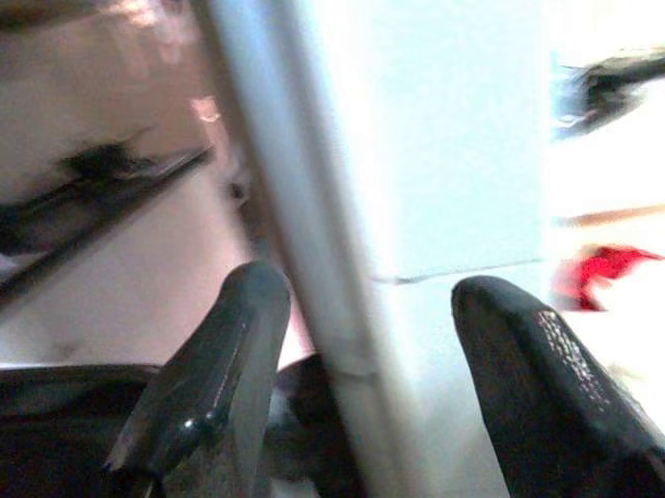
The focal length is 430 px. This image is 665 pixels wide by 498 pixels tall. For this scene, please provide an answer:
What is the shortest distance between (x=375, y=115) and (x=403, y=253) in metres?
0.096

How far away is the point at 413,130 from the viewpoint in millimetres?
253

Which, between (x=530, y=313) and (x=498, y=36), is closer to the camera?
(x=530, y=313)

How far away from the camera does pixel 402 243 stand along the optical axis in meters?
0.289

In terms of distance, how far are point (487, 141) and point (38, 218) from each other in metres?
0.934

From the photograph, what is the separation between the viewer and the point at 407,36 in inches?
8.99

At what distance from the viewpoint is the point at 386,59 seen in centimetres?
23.5

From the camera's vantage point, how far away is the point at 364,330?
32.2 cm

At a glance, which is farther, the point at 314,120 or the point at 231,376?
the point at 314,120

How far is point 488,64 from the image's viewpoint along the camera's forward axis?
233 millimetres

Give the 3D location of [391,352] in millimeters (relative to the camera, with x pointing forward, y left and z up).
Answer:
(324, -42, -80)

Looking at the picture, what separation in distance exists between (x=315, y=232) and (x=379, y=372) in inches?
5.00

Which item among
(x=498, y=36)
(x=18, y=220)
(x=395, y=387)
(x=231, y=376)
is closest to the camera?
(x=231, y=376)

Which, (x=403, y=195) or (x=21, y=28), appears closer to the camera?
(x=403, y=195)

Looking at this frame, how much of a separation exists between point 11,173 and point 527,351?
1.084 meters

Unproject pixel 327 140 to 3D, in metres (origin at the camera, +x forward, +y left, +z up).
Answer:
(0.248, 0.005, 0.063)

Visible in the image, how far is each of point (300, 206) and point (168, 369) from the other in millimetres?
229

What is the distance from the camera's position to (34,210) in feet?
2.953

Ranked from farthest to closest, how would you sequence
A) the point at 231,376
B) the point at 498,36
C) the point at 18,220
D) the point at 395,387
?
1. the point at 18,220
2. the point at 395,387
3. the point at 498,36
4. the point at 231,376

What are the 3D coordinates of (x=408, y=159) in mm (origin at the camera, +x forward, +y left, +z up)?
(262, -45, 55)

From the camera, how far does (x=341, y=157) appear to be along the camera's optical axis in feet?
0.827

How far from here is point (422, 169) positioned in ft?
0.868

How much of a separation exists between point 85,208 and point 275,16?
32.28 inches
